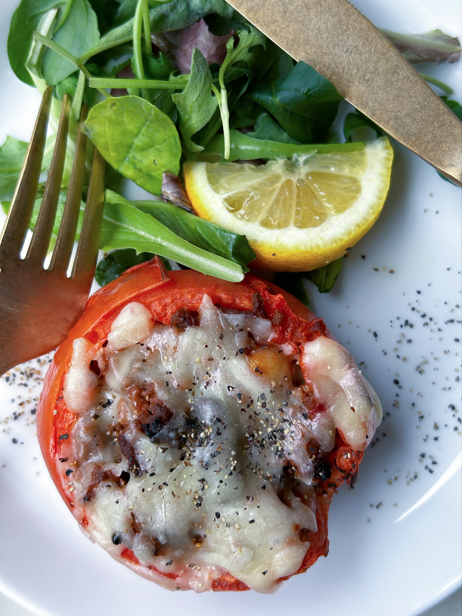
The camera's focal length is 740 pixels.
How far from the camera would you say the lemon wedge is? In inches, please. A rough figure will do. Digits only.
8
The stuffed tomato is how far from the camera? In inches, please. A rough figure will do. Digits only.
7
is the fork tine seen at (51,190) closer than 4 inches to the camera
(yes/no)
No
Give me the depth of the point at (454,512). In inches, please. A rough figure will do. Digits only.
8
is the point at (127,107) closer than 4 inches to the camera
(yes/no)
No
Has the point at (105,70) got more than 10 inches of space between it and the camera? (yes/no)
No
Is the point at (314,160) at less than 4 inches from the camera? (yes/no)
No
